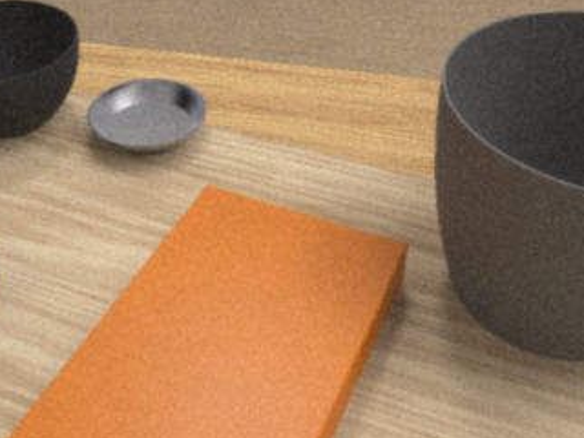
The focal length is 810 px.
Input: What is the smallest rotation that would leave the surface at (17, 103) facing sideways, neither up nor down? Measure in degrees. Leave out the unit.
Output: 13
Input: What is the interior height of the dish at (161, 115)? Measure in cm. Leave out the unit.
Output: 1.0
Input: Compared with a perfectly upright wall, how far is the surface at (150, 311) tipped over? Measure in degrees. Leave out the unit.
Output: 90
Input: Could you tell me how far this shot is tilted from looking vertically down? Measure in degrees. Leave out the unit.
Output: 48
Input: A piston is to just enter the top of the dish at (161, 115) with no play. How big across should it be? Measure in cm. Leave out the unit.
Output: 6.0
